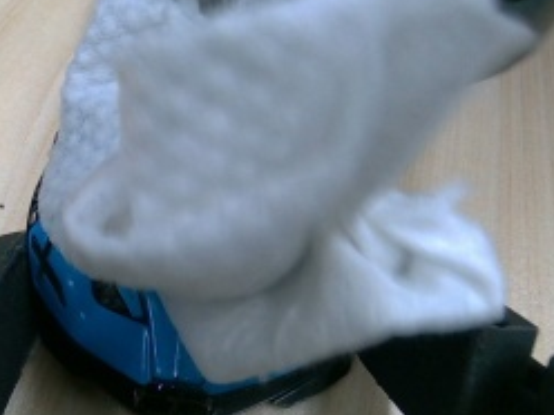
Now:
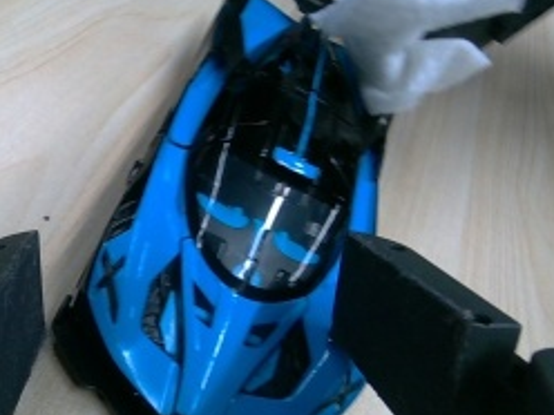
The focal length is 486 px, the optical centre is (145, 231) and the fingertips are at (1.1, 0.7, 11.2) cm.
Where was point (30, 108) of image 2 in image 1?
out of view
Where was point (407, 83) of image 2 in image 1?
out of view
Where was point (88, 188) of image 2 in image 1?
[39, 163]
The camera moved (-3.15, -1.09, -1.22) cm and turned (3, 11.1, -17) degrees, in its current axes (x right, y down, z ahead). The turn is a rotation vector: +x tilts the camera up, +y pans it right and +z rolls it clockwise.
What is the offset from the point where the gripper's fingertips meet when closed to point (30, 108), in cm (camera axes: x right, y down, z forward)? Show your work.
Match in image 1: out of view, so can't triangulate
Estimated depth ~ 14.7 cm
Right of the camera = (x - centre x) * depth / focal length = (30 - 145) * 14.7 / 486 = -3.5 cm
Down from the camera = (y - centre y) * depth / focal length = (108 - 231) * 14.7 / 486 = -3.7 cm
Offset = (right, down, depth) - fingertips = (-3.5, -3.7, 14.7) - (1.1, 0.7, 11.2) = (-4.6, -4.4, 3.5) cm
Between the fingers? no
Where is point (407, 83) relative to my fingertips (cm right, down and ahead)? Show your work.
Match in image 1: out of view, so can't triangulate
Estimated depth ~ 11.7 cm
Right of the camera = (x - centre x) * depth / focal length = (407 - 145) * 11.7 / 486 = 6.3 cm
Down from the camera = (y - centre y) * depth / focal length = (83 - 231) * 11.7 / 486 = -3.6 cm
Offset = (right, down, depth) - fingertips = (6.3, -3.6, 11.7) - (1.1, 0.7, 11.2) = (5.2, -4.3, 0.5) cm
Between the fingers? no
